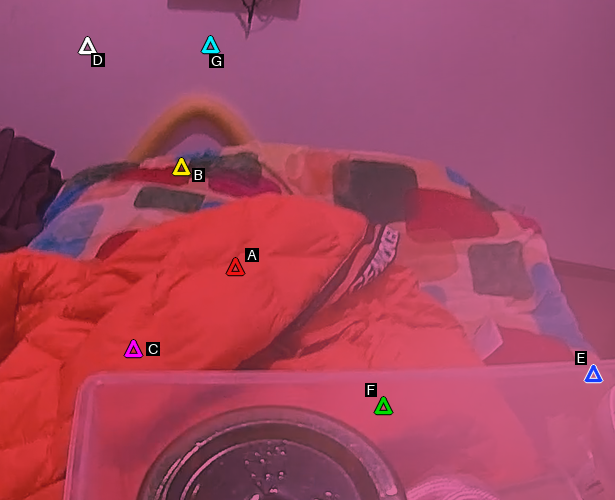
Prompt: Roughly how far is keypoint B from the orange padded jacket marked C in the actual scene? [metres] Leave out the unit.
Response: 0.76

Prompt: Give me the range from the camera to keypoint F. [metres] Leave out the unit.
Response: 0.17

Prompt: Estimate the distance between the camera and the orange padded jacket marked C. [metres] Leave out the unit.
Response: 0.24

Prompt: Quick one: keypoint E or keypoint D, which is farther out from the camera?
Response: keypoint D

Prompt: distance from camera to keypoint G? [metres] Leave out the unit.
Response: 1.50

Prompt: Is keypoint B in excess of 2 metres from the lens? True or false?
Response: false

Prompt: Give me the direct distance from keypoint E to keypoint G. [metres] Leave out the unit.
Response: 1.57

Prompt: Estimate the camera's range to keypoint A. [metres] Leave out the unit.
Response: 0.29

